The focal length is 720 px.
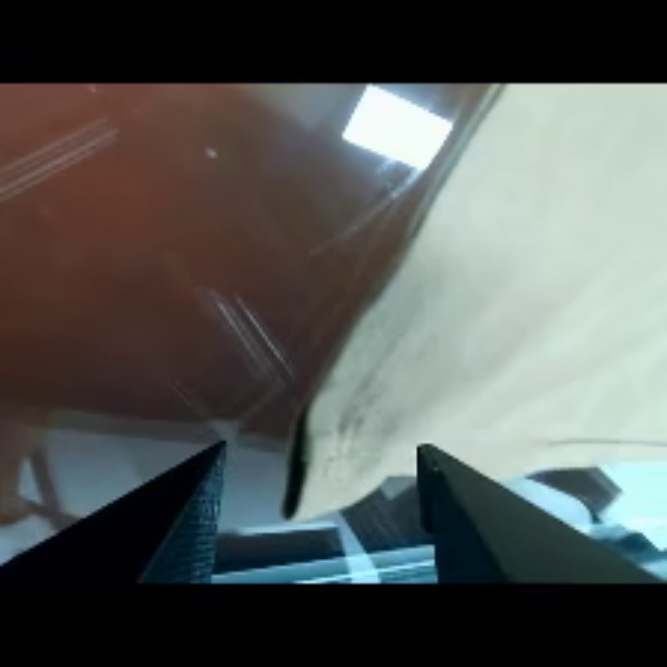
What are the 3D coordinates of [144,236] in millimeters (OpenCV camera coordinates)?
(-33, -21, 140)

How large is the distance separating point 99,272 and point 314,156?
0.05m

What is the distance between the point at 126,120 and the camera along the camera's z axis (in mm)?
124

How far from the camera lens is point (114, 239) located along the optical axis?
0.451 feet

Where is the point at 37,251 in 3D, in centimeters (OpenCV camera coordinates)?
(-5.0, -1.7, 13.2)

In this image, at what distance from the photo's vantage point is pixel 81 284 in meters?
0.14

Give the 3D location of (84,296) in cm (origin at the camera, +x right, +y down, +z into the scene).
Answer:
(-4.5, -1.0, 14.2)

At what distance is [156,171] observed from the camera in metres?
0.13

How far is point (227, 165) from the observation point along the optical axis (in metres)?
0.14

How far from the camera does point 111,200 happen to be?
0.434 feet

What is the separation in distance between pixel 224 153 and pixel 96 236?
0.095ft

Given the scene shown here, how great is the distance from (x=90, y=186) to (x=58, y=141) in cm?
1.0

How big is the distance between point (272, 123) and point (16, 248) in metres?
0.05

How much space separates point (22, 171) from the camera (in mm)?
121

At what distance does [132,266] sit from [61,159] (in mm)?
27

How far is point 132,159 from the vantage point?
0.13 metres

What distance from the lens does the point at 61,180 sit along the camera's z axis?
0.411 feet

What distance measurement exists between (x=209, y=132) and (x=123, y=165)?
0.056 feet
